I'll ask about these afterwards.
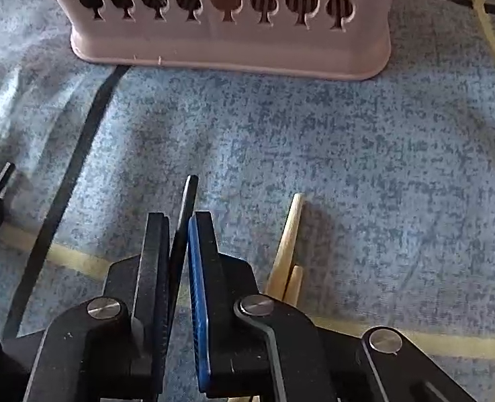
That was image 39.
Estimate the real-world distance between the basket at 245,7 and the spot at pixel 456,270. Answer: 4.7 in
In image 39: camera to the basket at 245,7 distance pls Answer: 5.4 in
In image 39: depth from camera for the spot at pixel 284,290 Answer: 5.0 in
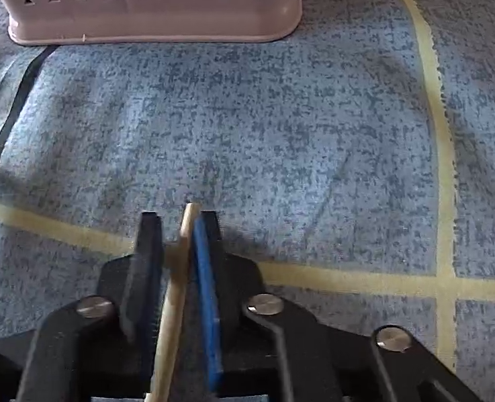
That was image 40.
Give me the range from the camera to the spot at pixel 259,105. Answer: 5.9 in
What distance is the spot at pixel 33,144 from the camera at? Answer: 5.7 in
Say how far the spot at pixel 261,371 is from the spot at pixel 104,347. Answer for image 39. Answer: 1.1 in
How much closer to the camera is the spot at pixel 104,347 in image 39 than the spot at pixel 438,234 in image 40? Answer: 2.2 in
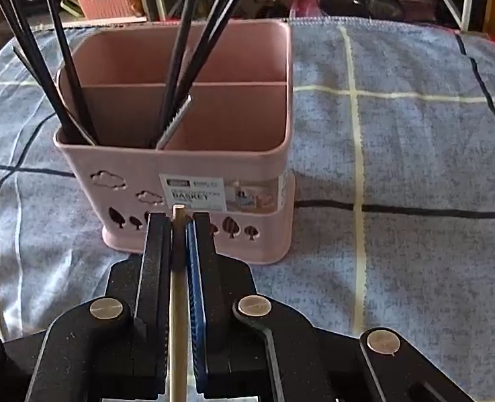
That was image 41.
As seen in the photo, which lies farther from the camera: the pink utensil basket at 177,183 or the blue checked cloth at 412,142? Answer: the blue checked cloth
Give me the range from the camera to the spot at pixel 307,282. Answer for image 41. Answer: 11.2 in
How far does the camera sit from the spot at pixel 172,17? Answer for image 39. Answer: 5.7 in
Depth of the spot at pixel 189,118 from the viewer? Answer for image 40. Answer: 5.8 in
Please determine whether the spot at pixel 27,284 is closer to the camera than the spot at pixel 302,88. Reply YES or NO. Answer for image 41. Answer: YES
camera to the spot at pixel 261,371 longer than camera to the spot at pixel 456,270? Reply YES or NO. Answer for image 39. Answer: NO
